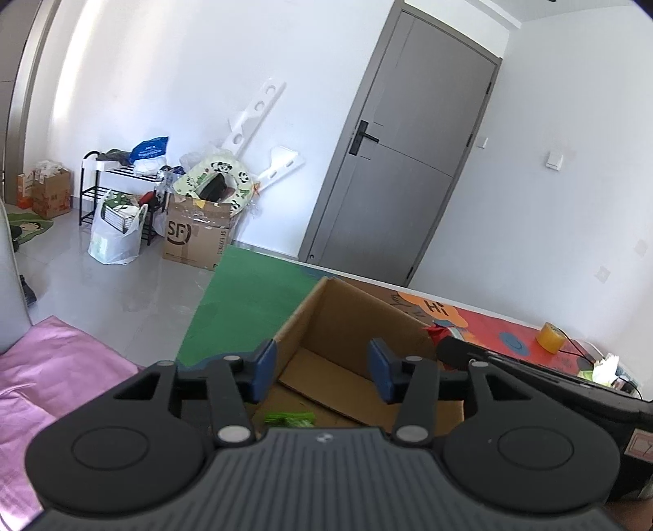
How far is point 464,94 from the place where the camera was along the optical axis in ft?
5.411

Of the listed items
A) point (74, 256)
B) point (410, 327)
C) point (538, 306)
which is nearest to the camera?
point (410, 327)

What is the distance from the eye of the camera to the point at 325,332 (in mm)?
333

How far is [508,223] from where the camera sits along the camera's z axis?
1369 mm

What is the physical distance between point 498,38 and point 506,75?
1.163ft

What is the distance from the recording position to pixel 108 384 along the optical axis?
0.444 m

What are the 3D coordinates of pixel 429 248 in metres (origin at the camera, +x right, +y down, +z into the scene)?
(0.762, -0.177, 2.108)

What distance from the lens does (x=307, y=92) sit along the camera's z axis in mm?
1594

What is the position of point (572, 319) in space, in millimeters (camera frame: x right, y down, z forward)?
(963, 179, 877)

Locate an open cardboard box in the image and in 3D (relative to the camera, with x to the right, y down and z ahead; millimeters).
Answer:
(346, 322), at (24, 52, 322)

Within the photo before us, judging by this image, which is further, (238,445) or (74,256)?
(74,256)

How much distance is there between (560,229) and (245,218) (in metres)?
1.794

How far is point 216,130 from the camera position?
1.635 meters

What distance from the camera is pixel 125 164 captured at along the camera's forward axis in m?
1.533

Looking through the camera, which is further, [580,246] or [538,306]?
[538,306]

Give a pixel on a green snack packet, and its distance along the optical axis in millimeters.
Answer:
[291,418], 247 millimeters

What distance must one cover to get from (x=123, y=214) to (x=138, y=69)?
3.299 ft

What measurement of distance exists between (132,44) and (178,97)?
1.940 ft

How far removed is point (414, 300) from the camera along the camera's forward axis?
601 mm

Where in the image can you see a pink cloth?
[52, 380]
